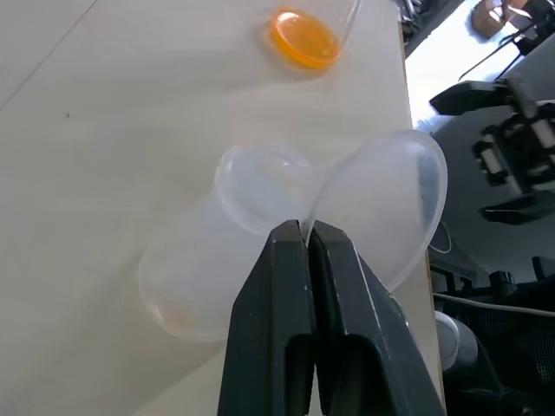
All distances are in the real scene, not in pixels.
Give me the direct distance from the spot at pixel [397, 61] to the spot at pixel [520, 128]. Spell it out.
twenty-seven centimetres
The spot at pixel [257, 49] is how far from the spot at pixel [60, 36]? Spell it out.
eighteen centimetres
How far is the spot at pixel [60, 36] from where the picture was taken? Spell it out.
twenty-eight centimetres
